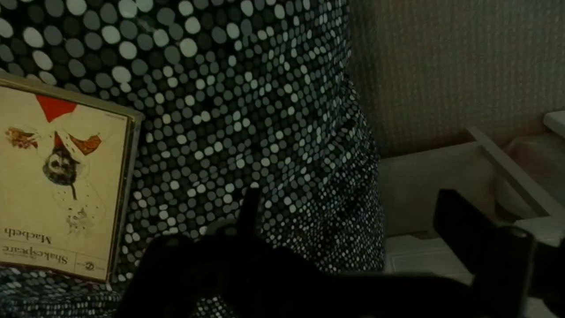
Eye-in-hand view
depth at the surface at column 211, row 136:
11.0 in
proximity winner the surface at column 76, row 40 vs the book at pixel column 62, row 176:
The surface at column 76, row 40
more distant of the surface at column 219, row 221 / the surface at column 152, row 112:
The surface at column 219, row 221
